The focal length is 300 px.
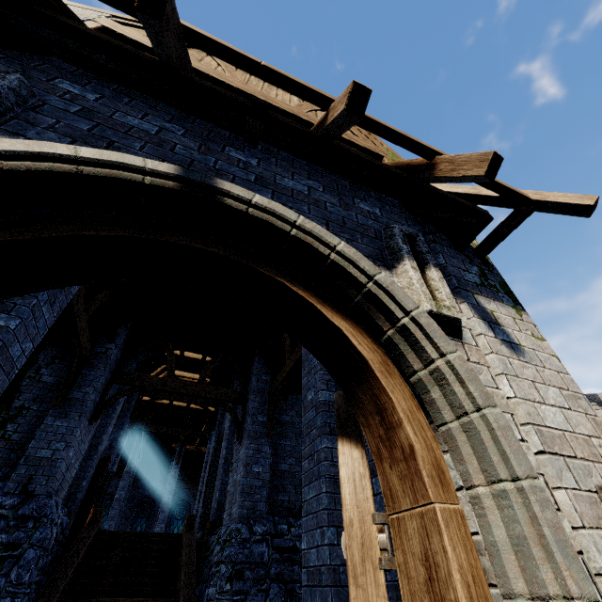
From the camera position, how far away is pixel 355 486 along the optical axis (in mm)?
1945

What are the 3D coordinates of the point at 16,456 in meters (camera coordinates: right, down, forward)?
(-6.84, 3.74, 7.23)

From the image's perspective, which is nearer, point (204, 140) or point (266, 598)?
point (204, 140)

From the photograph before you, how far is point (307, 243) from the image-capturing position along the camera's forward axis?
2109 mm

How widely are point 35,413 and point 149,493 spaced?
24.3 meters

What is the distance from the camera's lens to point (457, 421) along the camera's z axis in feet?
5.51

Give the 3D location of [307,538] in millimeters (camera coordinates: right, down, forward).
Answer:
(86, 3329, 4219)

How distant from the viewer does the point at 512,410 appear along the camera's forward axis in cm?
210

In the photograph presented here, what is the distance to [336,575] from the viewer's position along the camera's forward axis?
359 cm

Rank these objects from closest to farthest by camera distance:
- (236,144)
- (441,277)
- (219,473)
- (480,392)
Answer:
(480,392)
(441,277)
(236,144)
(219,473)

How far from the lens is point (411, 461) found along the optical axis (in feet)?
5.48

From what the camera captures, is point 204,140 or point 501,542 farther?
point 204,140

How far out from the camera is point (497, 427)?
1.54 metres

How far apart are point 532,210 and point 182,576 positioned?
36.7ft

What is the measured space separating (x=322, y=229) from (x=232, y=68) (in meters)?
4.77

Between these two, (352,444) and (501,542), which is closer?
(501,542)

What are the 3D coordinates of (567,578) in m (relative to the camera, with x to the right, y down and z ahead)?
(1.03, 1.07, 1.16)

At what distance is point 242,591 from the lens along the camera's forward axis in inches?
267

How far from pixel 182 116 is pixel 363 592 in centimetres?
407

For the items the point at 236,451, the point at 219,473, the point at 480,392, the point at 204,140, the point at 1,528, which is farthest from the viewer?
the point at 219,473

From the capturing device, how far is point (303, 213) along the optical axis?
9.09 feet

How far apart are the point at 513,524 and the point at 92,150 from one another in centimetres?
286

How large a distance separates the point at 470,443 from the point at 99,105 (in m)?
3.73
